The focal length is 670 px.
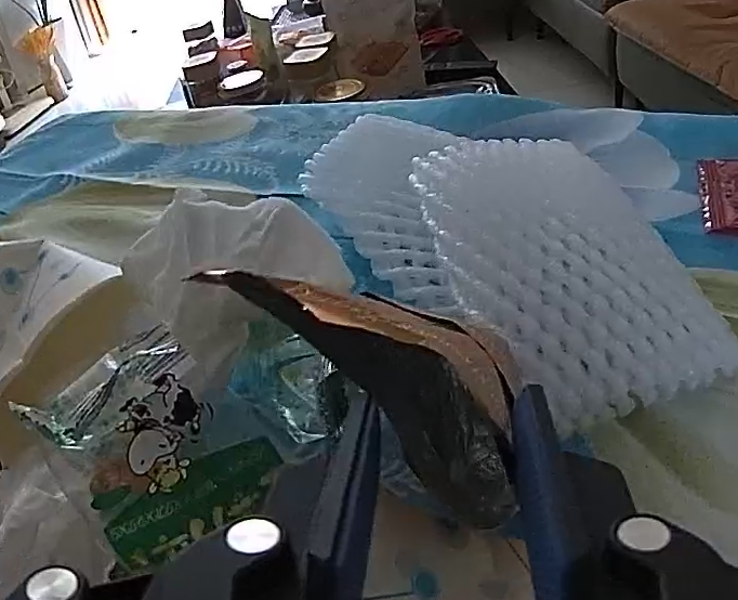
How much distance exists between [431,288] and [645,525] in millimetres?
141

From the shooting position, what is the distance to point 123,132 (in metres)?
0.40

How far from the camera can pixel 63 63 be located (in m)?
2.92

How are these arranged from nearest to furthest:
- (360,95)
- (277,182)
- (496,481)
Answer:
(496,481), (277,182), (360,95)

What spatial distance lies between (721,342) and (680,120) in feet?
0.53

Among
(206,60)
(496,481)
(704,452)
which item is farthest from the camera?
(206,60)

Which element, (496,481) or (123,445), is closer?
(496,481)

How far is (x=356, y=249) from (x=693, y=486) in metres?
0.14

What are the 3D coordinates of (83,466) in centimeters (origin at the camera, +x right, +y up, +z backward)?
(-6.6, -3.8, -13.9)

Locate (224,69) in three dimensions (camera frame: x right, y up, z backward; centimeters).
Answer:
(-27.6, 42.0, -116.6)

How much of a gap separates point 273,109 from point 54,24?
312.5 cm

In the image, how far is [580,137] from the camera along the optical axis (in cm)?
29.2

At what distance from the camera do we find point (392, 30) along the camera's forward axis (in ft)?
3.35

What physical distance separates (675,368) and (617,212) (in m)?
0.06

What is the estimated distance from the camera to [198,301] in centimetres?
15.2

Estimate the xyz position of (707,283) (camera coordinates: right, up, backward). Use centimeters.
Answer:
(11.5, 0.4, -20.7)

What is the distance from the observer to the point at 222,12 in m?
1.49

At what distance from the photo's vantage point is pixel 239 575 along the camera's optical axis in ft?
0.23

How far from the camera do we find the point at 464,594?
115 millimetres

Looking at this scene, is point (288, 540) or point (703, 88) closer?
point (288, 540)

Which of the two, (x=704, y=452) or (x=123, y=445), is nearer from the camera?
(x=123, y=445)

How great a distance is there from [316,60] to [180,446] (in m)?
0.90

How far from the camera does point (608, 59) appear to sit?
153.8 cm
